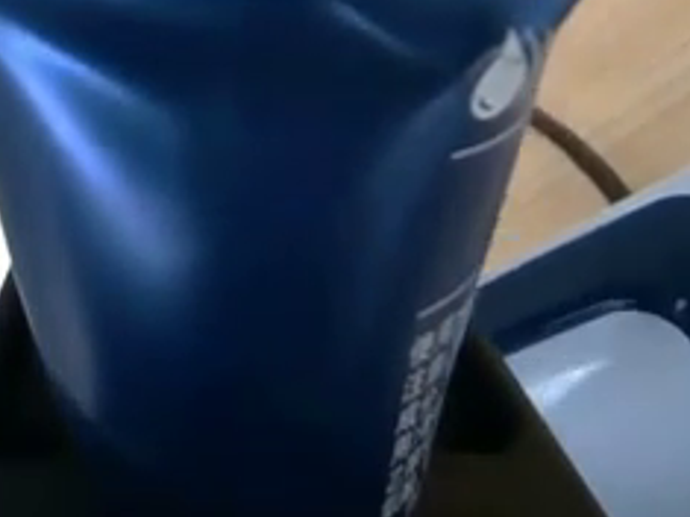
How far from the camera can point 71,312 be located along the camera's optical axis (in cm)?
5.9

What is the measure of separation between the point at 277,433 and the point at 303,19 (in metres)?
0.03

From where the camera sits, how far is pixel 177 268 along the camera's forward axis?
5.5 cm

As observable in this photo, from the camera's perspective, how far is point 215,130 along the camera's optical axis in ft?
0.17

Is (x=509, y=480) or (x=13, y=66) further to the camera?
(x=509, y=480)

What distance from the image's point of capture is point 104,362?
6.0 cm

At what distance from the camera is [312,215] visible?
5.4 cm

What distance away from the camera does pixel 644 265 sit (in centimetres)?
14.2

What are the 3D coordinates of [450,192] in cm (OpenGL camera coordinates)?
(0.6, 0.4, -5.6)

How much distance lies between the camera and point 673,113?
24.4cm

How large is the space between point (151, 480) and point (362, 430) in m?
0.01

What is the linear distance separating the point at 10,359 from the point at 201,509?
28mm

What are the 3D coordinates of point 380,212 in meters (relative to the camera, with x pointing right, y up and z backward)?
(0.002, 0.003, -0.055)

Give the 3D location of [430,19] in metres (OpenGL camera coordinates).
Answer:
(0.004, 0.012, -0.050)

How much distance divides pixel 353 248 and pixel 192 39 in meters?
0.01

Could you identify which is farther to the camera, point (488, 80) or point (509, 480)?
point (509, 480)

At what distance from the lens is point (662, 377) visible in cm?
13.9

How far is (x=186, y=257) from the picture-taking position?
0.06 metres

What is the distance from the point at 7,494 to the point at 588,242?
9.9 cm

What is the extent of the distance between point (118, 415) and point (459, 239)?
0.96 inches
